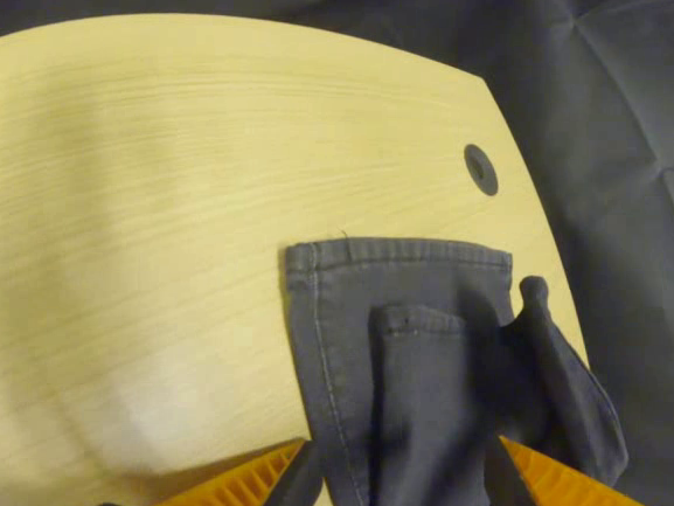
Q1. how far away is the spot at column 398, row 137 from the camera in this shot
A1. 11.3 inches

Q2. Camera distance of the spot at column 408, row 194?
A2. 10.7 inches

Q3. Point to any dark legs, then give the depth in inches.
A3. column 414, row 409, 7.3 inches

